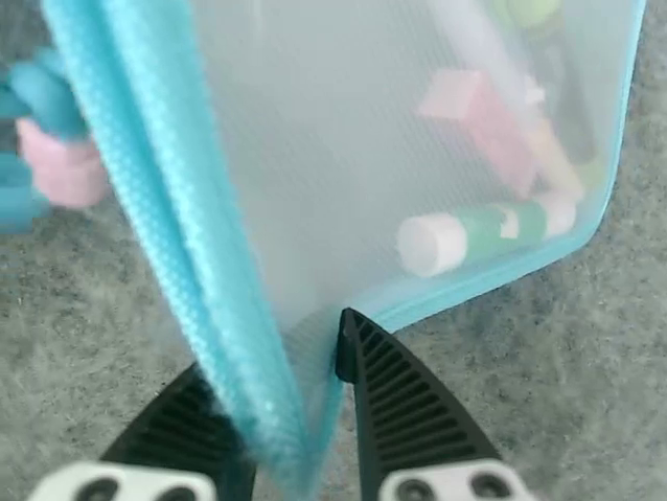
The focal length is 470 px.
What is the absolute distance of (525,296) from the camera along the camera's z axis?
21.4 centimetres

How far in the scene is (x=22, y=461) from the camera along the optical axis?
18.9cm

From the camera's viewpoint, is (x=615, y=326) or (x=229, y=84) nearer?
(x=229, y=84)

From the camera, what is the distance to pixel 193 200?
0.262 ft

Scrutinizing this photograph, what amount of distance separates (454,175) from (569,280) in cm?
8.6

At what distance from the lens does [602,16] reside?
0.184 metres

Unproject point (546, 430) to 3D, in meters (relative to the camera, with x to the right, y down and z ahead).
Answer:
(0.102, 0.086, 0.224)

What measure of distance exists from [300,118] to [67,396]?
0.141 metres

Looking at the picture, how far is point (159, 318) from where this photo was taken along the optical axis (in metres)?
0.190

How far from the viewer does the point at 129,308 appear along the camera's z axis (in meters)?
0.188

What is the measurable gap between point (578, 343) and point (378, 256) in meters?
0.119

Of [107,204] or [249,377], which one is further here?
[107,204]

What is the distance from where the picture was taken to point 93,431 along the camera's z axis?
192mm

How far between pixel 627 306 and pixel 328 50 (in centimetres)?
18.2

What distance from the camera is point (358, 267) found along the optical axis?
6.61 inches

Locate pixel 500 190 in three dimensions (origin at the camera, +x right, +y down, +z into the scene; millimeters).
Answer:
(65, -23, 183)

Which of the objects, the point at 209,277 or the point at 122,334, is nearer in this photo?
the point at 209,277

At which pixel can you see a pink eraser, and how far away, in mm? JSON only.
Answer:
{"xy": [481, 106], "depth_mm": 178}

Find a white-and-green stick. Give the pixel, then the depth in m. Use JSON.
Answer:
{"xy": [474, 231], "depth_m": 0.176}
